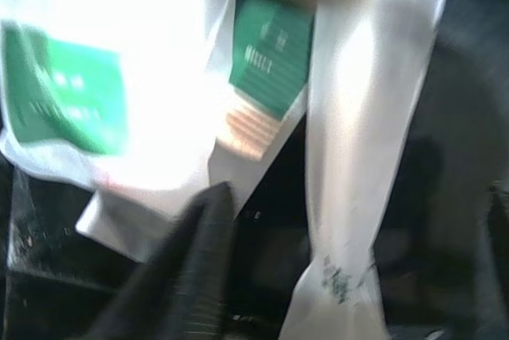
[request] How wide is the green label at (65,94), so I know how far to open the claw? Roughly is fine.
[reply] 3 cm
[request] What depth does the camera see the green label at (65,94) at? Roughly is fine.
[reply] 12 cm
